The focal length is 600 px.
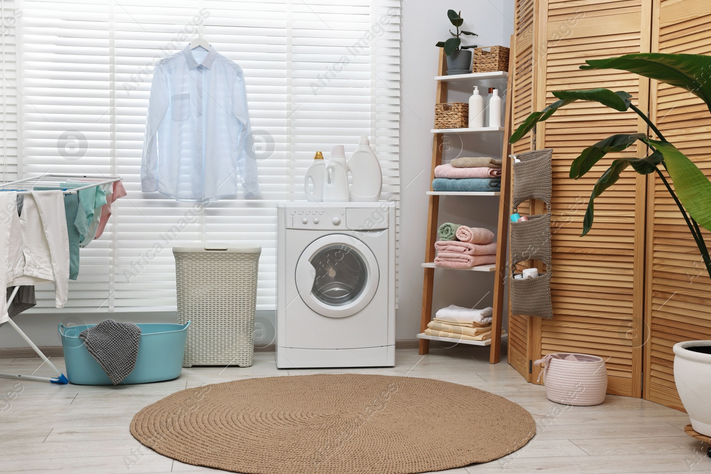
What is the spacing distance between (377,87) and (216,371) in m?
1.80

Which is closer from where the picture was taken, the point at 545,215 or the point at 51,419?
the point at 51,419

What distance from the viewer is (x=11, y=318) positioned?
3057 mm

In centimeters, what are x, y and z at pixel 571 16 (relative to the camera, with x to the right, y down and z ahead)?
(94, -96, 261)

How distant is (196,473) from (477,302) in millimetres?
2227

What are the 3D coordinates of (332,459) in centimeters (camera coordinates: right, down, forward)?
(-7, 67, 182)

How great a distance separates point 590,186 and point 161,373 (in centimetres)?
207

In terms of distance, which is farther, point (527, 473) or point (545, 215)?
point (545, 215)

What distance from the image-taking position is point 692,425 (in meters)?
1.99

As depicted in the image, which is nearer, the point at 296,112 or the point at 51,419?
the point at 51,419

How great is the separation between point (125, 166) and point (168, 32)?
0.76m

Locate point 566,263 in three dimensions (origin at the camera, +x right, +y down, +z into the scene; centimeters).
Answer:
(93, 12, 264)

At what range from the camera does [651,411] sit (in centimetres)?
235

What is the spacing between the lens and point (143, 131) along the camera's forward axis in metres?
3.27

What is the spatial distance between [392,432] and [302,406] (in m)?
0.43

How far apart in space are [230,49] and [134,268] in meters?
1.31

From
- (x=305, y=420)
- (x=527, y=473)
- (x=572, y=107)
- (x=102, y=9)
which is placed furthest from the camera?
(x=102, y=9)

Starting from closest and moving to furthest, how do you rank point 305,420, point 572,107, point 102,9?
point 305,420 → point 572,107 → point 102,9

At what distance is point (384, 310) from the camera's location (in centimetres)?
302

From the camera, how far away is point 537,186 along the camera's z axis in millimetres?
2668

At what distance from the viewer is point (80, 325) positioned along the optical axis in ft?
9.76

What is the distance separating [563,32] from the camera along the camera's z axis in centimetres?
263

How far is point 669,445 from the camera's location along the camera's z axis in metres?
1.99
